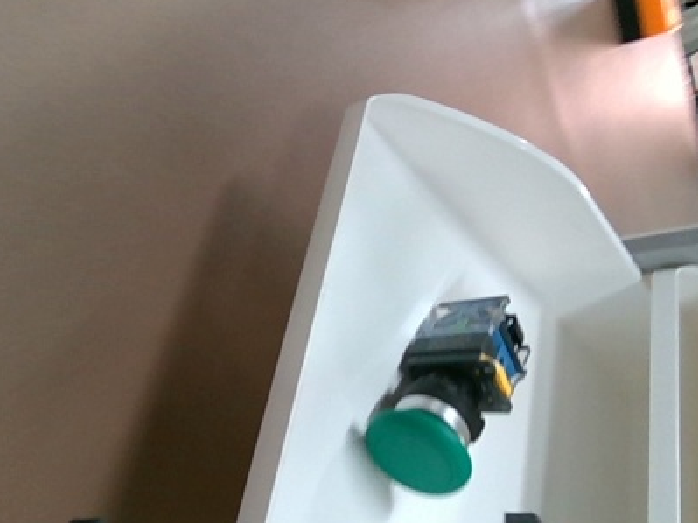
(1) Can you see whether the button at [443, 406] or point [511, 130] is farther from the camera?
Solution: Point [511, 130] lies farther out.
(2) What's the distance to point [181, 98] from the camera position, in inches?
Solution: Its depth is about 12 inches.
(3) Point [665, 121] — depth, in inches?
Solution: Looks like 46 inches.
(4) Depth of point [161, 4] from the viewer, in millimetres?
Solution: I'd say 297 millimetres.
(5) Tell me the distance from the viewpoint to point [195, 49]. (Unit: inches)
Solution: I'd estimate 12 inches.
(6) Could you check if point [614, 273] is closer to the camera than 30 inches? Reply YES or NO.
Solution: YES.
